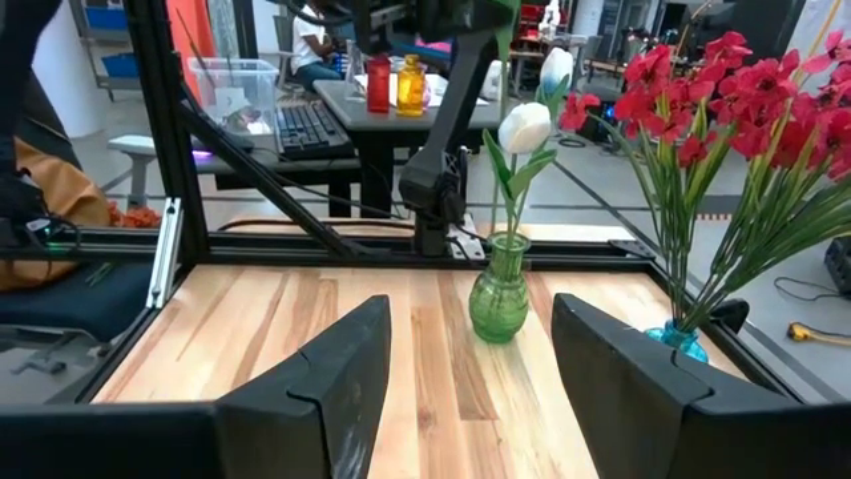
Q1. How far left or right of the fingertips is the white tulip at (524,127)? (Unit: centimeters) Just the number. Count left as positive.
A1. -6.1

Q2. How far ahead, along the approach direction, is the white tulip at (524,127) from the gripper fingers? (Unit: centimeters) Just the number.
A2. 25.1

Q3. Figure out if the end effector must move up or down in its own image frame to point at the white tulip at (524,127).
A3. up

